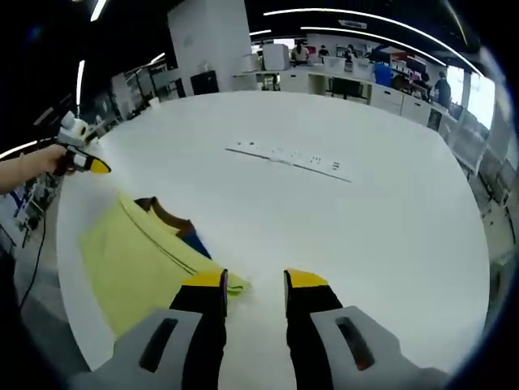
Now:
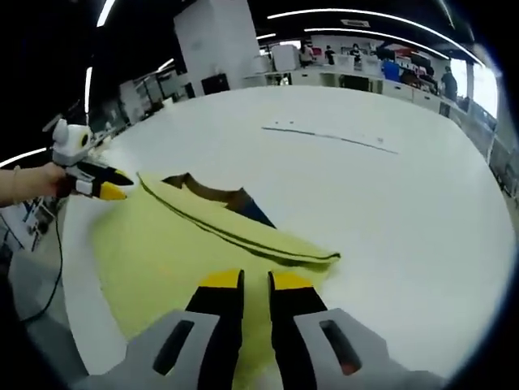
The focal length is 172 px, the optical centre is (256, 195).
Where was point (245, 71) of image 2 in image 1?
[234, 70]
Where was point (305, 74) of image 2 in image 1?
[294, 74]
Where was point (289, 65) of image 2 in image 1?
[279, 65]
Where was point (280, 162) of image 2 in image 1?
[228, 191]
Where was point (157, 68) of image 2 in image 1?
[150, 61]
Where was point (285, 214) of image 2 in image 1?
[219, 244]
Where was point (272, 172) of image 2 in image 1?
[219, 201]
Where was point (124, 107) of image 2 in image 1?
[115, 99]
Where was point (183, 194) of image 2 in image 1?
[148, 217]
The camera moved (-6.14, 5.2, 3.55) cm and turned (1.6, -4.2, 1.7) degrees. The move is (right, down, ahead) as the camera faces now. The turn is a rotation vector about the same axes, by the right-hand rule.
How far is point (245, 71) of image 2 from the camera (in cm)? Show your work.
Match in image 1: (234, 70)
Lens distortion: too large to triangulate
Depth ≈ 240.3 cm
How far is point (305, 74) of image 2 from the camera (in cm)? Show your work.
Match in image 1: (294, 74)
Lens distortion: too large to triangulate
Depth ≈ 171.0 cm
